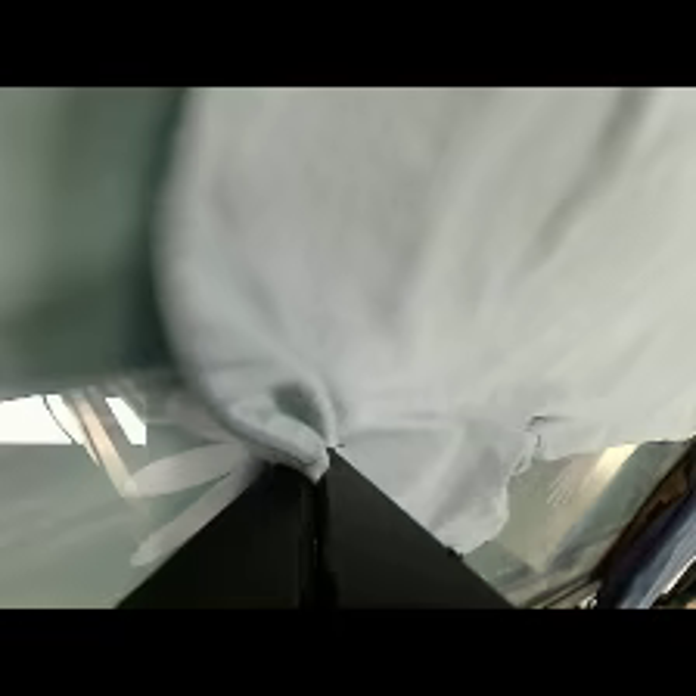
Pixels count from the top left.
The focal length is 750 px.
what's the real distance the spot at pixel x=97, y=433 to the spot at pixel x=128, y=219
About 0.050 m
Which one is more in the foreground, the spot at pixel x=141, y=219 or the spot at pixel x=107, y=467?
The spot at pixel x=141, y=219
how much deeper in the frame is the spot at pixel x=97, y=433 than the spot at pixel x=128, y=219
About 0.024 m
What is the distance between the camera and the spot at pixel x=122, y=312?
About 0.147 m
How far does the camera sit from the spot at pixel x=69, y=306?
About 0.138 m
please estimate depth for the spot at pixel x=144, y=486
About 0.180 m
